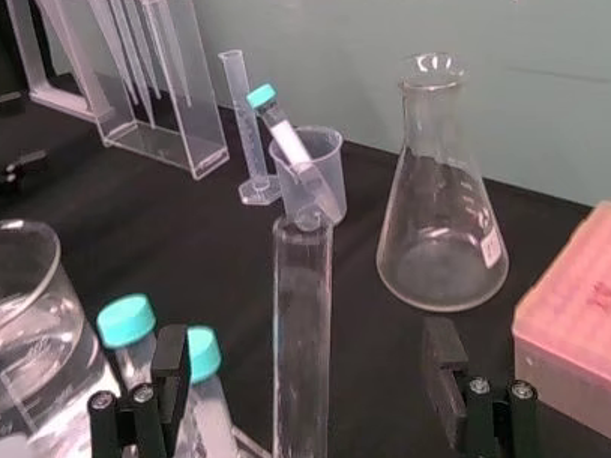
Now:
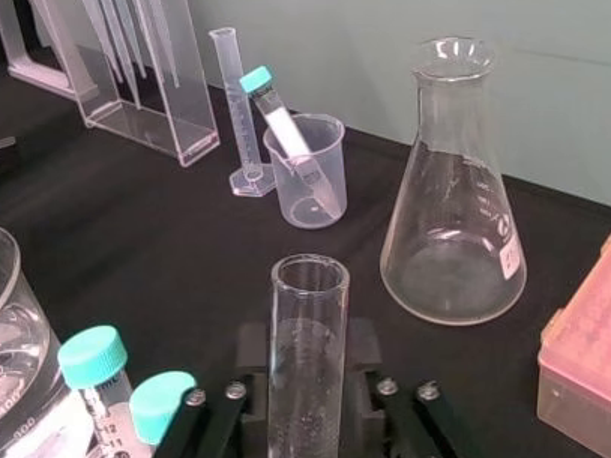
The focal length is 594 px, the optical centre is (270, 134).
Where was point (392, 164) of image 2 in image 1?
[388, 173]
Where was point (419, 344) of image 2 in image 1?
[412, 329]
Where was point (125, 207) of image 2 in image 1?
[143, 217]
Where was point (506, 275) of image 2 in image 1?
[488, 264]
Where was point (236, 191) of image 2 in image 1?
[245, 200]
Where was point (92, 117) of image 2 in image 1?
[110, 137]
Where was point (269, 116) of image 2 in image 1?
[274, 128]
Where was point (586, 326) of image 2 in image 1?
[554, 301]
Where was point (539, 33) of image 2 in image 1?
[527, 51]
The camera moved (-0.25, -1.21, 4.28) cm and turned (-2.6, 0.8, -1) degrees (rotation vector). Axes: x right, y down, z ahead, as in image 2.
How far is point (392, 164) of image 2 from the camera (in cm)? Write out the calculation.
Match in image 1: (388, 173)
Lens distortion: small
With the camera's turn undone = (388, 173) rotated by (2.6, -0.8, 1) degrees = (379, 148)
Parallax in y = 148 − 164 = -16 px
Pixels from centre = 148 − 134 = 14 px
Depth = (focal length × move down − pixels from centre × move ahead) ÷ parallax = (594 × (-1.21) − 14 × 4.28) ÷ (-16) = (-718.74 − 59.92) ÷ (-16) = -778.66 ÷ (-16) = 48.7 cm
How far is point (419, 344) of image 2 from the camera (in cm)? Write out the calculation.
Match in image 1: (412, 329)
Lens distortion: small
With the camera's turn undone = (412, 329) rotated by (2.6, -0.8, 1) degrees = (398, 301)
Parallax in y = 301 − 344 = -43 px
Pixels from centre = 301 − 134 = 167 px
Depth = (focal length × move down − pixels from centre × move ahead) ÷ parallax = (594 × (-1.21) − 167 × 4.28) ÷ (-43) = (-718.74 − 714.76) ÷ (-43) = -1433.5 ÷ (-43) = 33.3 cm
